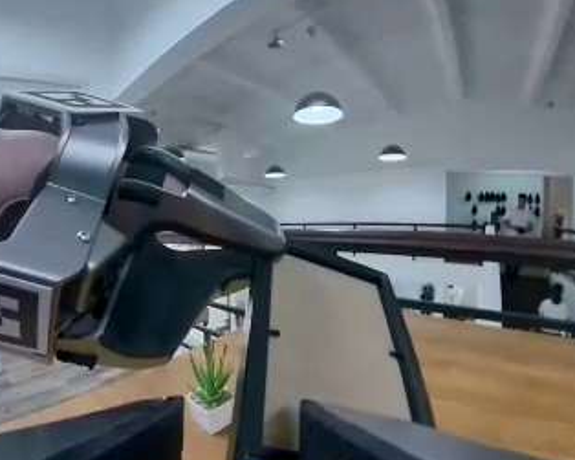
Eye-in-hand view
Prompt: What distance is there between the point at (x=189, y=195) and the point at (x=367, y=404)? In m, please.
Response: 0.139 m

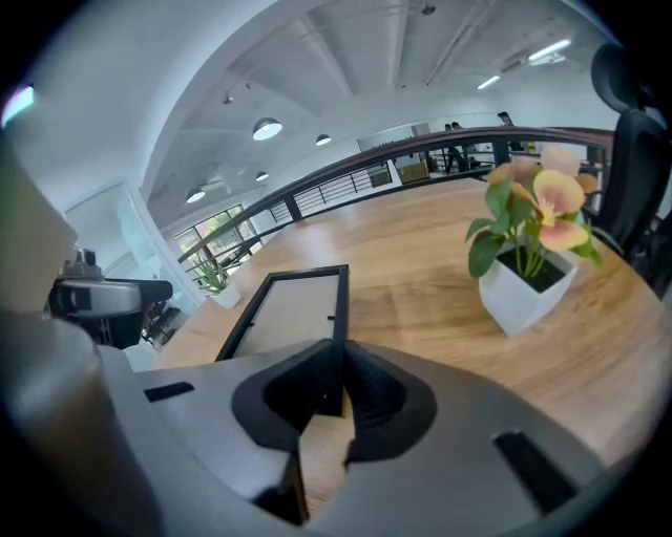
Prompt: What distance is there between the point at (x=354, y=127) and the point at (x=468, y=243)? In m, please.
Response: 5.964 m

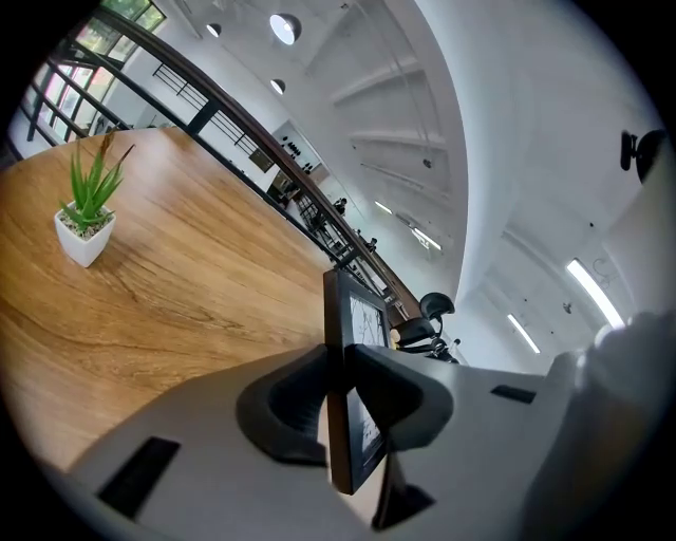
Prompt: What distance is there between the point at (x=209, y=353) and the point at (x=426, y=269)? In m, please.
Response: 5.701 m

